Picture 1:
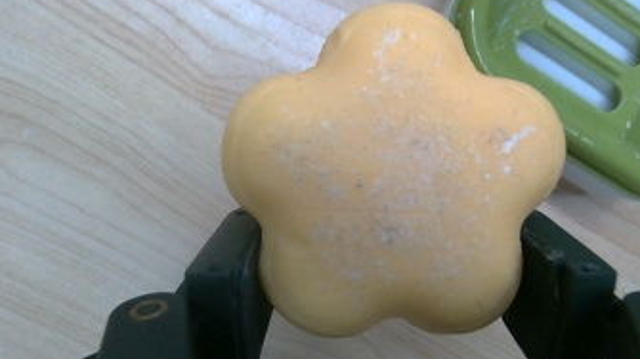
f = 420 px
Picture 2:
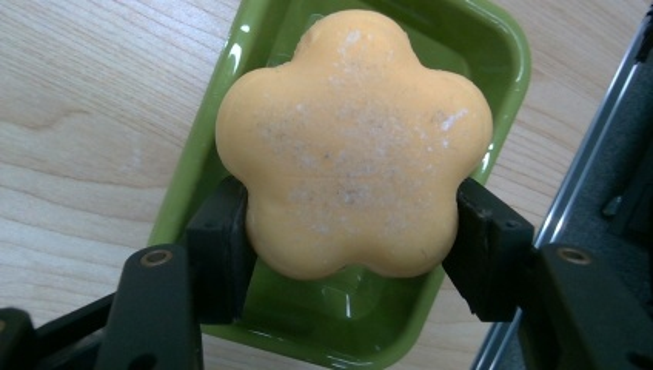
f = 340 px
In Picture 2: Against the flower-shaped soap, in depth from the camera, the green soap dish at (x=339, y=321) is farther.
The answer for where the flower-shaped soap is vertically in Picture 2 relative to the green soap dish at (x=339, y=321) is up.
